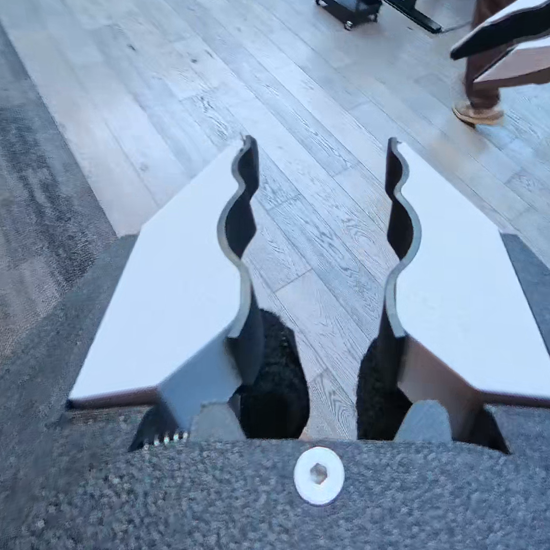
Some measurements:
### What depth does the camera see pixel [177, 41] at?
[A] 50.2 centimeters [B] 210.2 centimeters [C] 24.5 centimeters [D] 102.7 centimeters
B

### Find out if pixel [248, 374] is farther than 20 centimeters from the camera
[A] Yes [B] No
B

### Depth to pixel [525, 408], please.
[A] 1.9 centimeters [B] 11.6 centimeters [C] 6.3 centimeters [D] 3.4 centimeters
C

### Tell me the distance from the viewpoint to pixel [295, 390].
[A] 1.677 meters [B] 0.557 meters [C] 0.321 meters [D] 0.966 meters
B

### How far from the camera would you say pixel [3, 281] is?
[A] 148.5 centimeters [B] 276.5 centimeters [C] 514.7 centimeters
A

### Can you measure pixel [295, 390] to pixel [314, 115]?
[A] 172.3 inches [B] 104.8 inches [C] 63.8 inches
C

